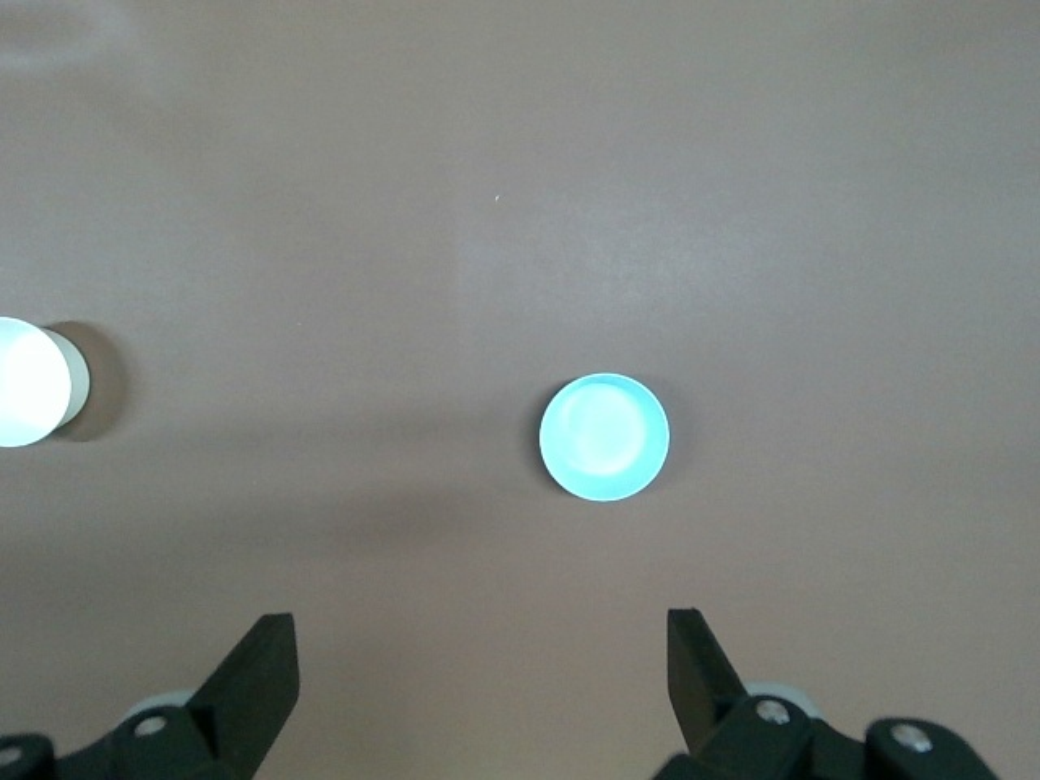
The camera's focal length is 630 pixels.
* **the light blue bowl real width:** 121 millimetres
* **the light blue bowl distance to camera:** 609 millimetres
